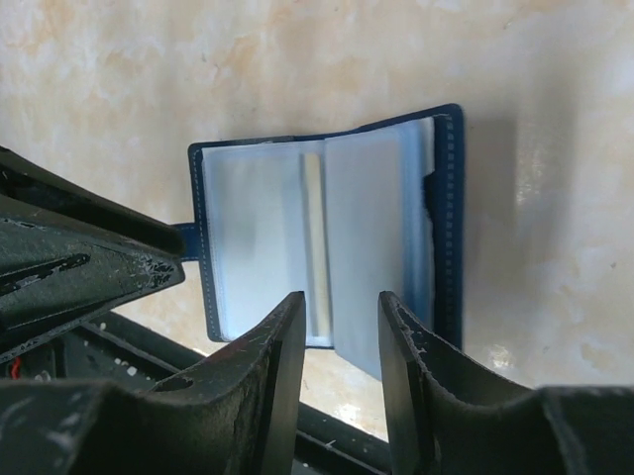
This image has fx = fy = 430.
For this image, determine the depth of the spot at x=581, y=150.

roughly 139 mm

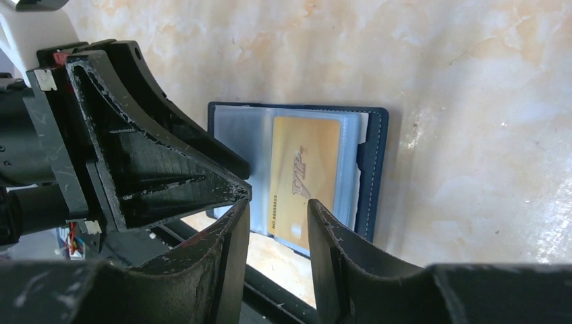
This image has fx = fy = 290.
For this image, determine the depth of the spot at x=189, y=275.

roughly 57 mm

